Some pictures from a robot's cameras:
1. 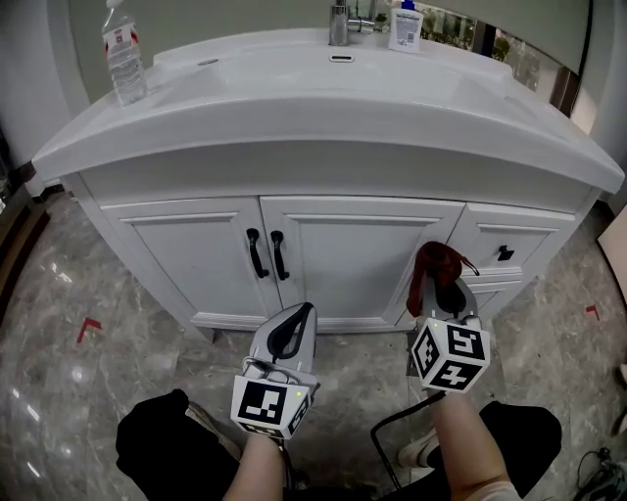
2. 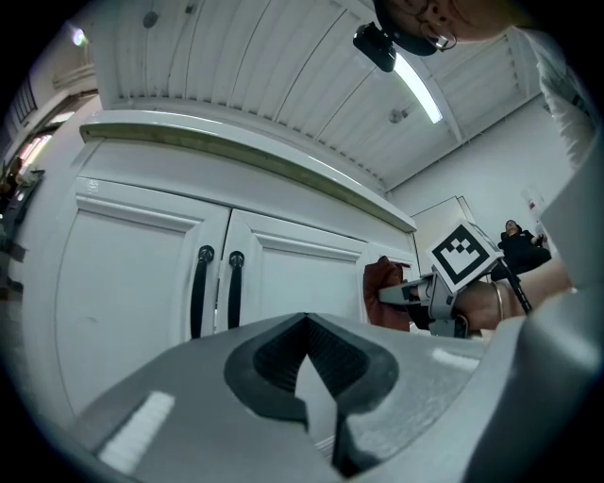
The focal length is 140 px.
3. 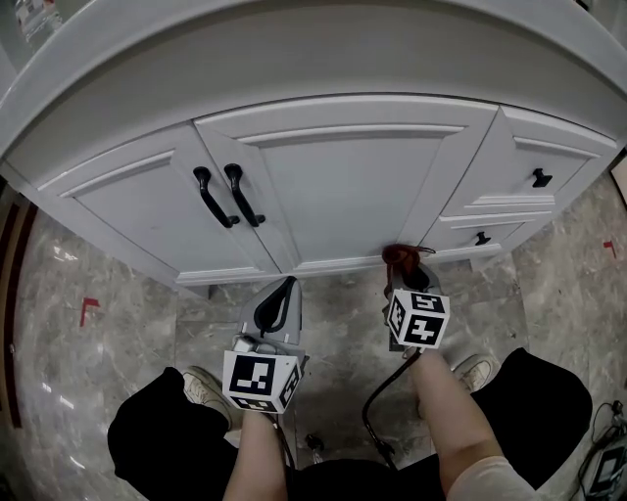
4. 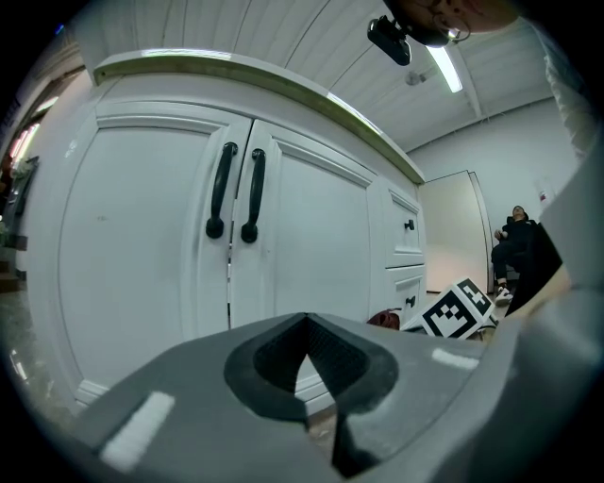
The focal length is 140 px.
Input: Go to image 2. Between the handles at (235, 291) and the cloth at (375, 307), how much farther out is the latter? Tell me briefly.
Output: Estimated 92 mm.
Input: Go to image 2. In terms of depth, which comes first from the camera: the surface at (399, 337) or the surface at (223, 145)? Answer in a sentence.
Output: It looks like the surface at (399, 337) is nearer.
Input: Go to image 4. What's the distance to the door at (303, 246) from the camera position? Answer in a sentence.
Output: Its depth is about 192 mm.
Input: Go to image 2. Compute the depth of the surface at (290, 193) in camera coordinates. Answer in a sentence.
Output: It's roughly 251 mm from the lens.
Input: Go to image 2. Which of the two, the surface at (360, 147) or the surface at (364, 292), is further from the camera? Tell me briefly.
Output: The surface at (360, 147).
